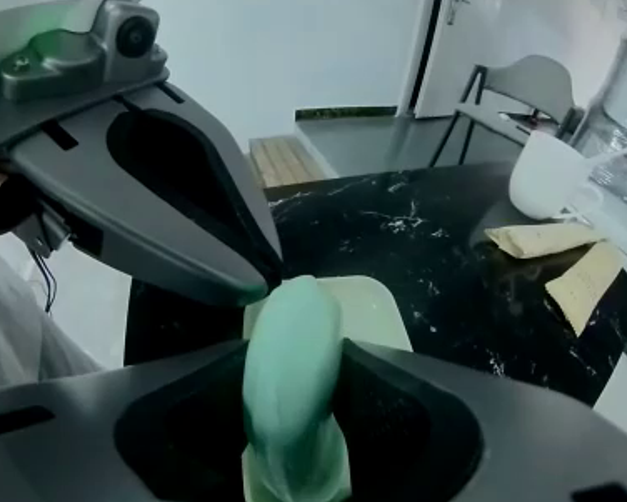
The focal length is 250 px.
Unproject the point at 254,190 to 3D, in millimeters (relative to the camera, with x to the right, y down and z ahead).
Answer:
(-28, -28, 112)

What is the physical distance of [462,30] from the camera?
4.696ft

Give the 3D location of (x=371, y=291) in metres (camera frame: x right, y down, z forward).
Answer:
(0.034, 0.024, 0.149)

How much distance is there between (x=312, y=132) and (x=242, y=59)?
0.676 metres

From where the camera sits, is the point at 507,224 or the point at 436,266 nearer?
the point at 436,266

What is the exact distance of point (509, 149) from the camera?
1.852 m

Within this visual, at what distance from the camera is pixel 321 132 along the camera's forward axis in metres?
1.636

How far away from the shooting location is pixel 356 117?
1.858m

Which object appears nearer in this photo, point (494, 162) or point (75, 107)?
point (75, 107)

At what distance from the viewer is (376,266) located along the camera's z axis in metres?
0.179

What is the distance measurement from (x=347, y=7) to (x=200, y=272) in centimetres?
191.8

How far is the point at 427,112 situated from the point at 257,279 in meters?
2.508

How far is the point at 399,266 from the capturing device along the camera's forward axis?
0.180 meters

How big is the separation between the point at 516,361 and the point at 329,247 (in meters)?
0.151

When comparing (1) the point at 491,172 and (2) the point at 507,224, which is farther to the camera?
(1) the point at 491,172

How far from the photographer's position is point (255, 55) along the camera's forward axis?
4.127ft

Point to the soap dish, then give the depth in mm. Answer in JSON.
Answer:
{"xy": [376, 304], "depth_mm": 147}

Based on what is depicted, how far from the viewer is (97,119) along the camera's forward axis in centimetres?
6.9
